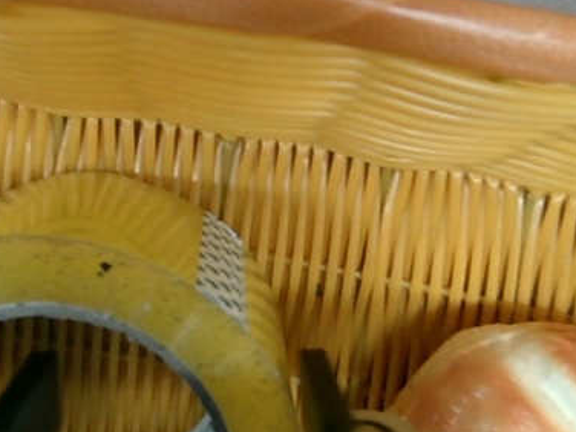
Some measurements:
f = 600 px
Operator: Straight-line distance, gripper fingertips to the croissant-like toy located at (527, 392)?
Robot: Around 8.8 cm to the croissant-like toy located at (527, 392).
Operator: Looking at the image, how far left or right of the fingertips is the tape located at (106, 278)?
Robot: 1.2 cm left to line up with the tape located at (106, 278).
